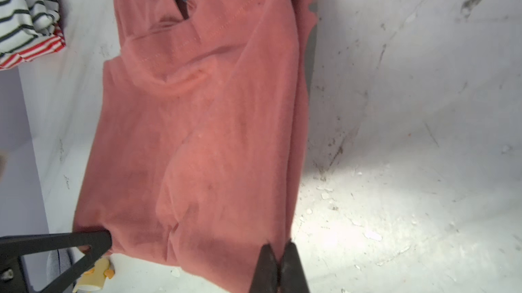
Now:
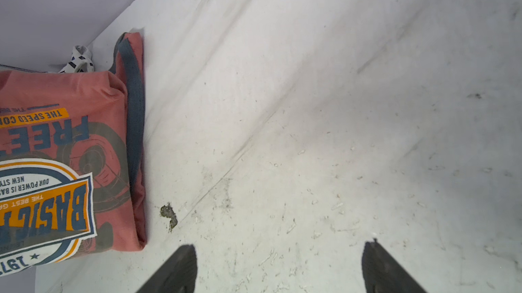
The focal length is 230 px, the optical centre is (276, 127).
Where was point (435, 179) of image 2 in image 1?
out of view
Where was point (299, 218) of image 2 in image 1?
out of view
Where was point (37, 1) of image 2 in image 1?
out of view
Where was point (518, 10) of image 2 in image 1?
out of view
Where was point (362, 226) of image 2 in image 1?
out of view
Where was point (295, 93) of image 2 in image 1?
out of view
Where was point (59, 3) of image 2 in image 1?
out of view
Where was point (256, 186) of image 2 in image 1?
out of view
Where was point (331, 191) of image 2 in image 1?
out of view
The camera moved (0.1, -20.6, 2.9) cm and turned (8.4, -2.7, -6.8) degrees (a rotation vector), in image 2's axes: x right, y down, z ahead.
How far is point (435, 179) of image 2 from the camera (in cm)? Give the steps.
In image 1: out of view, so can't triangulate
Depth by eye: about 11.8 cm
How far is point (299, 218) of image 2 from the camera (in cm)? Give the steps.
In image 1: out of view, so can't triangulate
Depth by eye: about 15.9 cm
